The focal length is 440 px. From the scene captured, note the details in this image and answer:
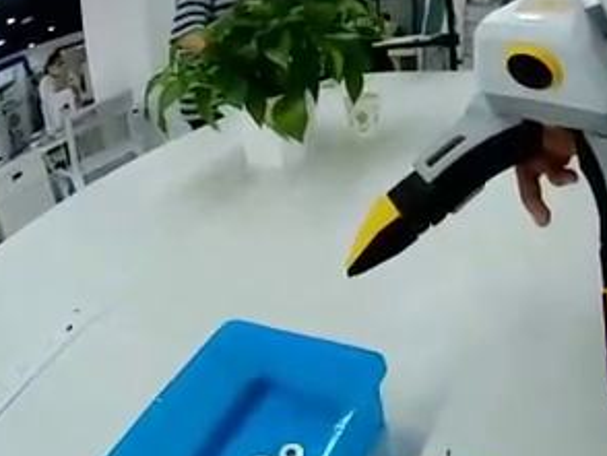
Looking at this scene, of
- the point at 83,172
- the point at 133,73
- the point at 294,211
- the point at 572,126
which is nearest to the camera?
the point at 572,126

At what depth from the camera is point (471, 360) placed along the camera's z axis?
0.28 meters

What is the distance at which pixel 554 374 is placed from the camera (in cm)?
24.6

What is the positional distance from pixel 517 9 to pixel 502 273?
10.39 inches

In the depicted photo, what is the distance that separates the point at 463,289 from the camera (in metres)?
0.36

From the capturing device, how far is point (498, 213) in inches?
18.56

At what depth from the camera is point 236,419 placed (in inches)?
10.98

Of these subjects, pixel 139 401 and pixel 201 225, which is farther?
pixel 201 225

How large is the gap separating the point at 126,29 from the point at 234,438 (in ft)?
11.12

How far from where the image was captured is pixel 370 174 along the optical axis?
65.6 cm

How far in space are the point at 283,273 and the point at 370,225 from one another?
0.687 feet

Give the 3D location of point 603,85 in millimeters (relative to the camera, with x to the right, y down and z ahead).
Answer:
(123, -67, 149)

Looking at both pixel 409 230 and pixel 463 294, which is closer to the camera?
pixel 409 230

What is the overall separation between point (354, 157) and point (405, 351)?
19.20 inches

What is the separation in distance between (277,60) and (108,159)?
86.15 inches

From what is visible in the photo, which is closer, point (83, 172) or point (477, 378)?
point (477, 378)

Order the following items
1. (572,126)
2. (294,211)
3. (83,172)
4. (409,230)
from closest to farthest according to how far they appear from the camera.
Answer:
(572,126) < (409,230) < (294,211) < (83,172)

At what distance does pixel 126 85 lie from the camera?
3067 millimetres

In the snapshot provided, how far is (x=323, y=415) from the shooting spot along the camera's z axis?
0.27 metres

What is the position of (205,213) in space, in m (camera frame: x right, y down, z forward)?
(-0.149, -0.024, 0.648)

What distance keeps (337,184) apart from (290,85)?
0.553ft

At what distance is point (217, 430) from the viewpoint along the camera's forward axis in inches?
10.65

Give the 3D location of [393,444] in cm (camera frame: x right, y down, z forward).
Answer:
(4.8, 13.1, 23.6)
